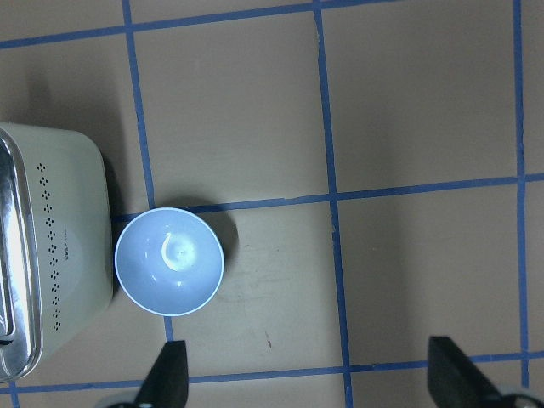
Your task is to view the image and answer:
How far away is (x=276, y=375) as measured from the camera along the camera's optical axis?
1.810 feet

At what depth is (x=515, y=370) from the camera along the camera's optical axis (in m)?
0.54

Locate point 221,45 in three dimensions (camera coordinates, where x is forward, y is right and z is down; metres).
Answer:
(0.504, -0.068, -0.205)

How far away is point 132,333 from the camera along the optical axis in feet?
1.83

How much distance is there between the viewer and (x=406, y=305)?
53.1 centimetres

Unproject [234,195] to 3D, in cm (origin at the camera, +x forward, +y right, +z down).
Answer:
(52.8, -5.4, -1.3)

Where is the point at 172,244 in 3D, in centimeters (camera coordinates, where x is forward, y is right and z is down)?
(53.7, -13.9, 5.3)

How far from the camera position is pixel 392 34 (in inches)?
19.41

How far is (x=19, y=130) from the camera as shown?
38.7 cm

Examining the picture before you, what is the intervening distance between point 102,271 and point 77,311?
0.223 feet

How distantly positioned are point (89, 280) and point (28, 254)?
4.36 inches

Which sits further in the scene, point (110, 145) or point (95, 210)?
point (110, 145)

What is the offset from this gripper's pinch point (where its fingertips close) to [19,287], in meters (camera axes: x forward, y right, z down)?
(0.214, -0.254, 0.021)

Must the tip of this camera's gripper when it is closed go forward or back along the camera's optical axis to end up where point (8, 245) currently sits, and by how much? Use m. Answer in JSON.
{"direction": "forward", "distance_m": 0.210}

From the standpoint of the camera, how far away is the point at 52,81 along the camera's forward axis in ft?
1.70

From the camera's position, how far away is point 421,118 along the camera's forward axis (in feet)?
1.65

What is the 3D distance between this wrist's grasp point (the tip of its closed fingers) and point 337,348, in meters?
0.41

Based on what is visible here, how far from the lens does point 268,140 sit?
516 millimetres

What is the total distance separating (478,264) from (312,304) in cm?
22.5

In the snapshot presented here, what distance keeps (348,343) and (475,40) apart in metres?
0.43

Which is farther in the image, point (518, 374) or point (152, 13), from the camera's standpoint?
point (518, 374)

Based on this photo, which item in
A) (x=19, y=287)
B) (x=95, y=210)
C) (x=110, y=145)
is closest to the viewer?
(x=19, y=287)

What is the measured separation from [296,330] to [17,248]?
0.35 meters

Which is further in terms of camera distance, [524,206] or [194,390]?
[194,390]

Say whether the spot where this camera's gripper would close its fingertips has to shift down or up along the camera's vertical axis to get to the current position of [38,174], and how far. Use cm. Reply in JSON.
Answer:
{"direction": "up", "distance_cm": 8.8}

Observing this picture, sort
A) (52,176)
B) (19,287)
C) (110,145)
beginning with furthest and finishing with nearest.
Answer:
(110,145) > (52,176) > (19,287)

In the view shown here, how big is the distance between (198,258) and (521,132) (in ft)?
1.48
